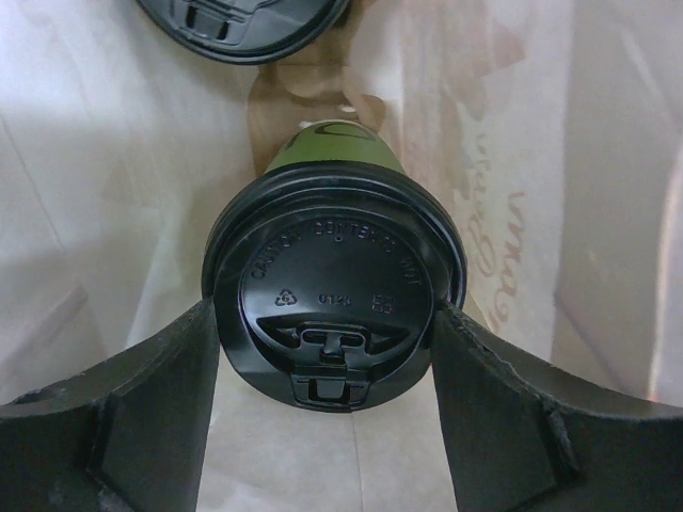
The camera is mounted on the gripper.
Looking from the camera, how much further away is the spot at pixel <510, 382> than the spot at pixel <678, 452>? The range offset of the spot at pixel <510, 382> beyond the spot at pixel <678, 452> is 36 millimeters.
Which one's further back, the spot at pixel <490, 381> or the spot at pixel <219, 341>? In terms of distance to the camera, between the spot at pixel <490, 381> and the spot at pixel <219, 341> the larger belongs to the spot at pixel <219, 341>.
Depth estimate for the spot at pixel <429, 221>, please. The spot at pixel <429, 221> is at a depth of 137 millimeters.
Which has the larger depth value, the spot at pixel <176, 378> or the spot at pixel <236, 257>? Between the spot at pixel <176, 378> and the spot at pixel <236, 257>, the more distant from the lens is the spot at pixel <236, 257>.
